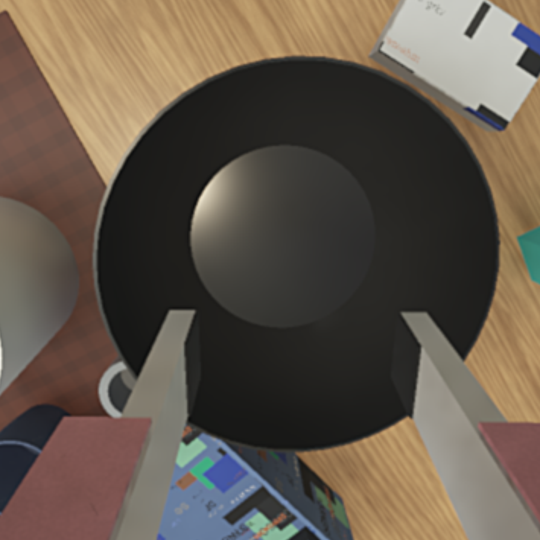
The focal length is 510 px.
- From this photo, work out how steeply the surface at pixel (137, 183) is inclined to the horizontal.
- 75°
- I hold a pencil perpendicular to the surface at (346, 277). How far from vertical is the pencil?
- 0°
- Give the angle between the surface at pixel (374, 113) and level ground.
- 68°
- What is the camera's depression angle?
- 75°
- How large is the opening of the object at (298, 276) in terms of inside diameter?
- 6.7 inches
